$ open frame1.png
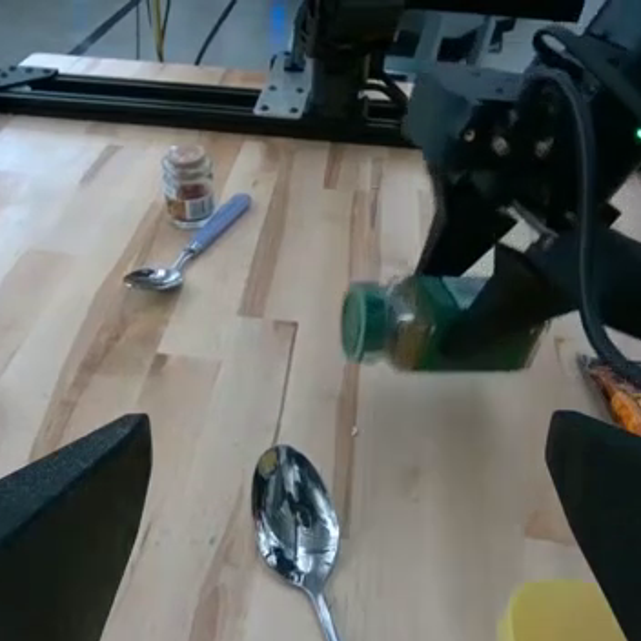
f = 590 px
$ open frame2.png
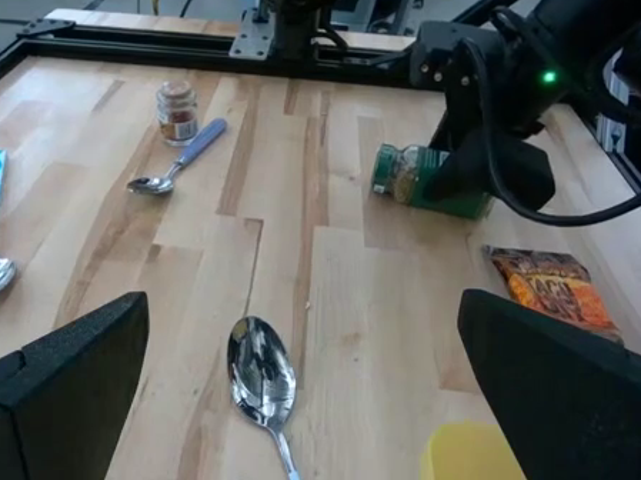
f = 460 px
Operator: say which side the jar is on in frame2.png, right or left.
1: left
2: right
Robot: 1
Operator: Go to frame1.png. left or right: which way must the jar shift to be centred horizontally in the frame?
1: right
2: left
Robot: 2
